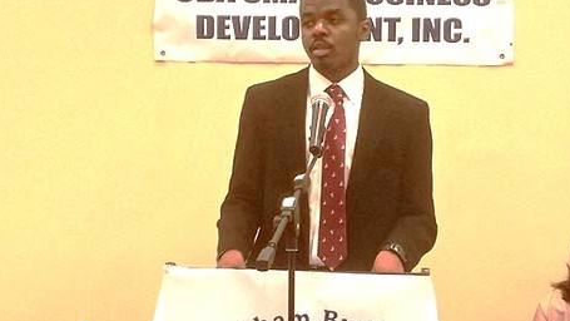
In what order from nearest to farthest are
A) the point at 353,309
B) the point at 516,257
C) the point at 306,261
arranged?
the point at 353,309
the point at 306,261
the point at 516,257

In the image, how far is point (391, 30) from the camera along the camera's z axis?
4.26 meters

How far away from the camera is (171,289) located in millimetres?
2427

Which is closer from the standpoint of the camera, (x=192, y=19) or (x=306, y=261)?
(x=306, y=261)

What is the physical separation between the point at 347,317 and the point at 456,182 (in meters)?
1.98

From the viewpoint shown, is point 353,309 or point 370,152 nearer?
point 353,309

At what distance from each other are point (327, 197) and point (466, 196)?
83 cm

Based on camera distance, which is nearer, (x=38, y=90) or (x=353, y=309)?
(x=353, y=309)

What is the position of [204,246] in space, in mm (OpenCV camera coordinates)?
(-291, 311, 4366)

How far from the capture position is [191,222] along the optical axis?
4374 millimetres

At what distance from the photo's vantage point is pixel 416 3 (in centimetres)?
425

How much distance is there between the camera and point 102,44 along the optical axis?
439 cm

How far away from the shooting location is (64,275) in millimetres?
4440

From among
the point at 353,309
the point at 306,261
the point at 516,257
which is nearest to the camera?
the point at 353,309

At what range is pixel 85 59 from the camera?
4393 millimetres

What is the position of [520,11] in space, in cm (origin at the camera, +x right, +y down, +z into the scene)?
(84, -53, 425)

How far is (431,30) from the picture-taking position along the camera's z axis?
426 cm

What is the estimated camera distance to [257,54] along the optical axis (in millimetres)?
4329

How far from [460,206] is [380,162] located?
713 millimetres

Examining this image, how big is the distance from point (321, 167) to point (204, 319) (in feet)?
4.25

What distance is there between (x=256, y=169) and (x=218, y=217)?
62 centimetres

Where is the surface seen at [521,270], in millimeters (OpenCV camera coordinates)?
(850, 393, 4274)

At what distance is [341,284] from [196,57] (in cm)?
212
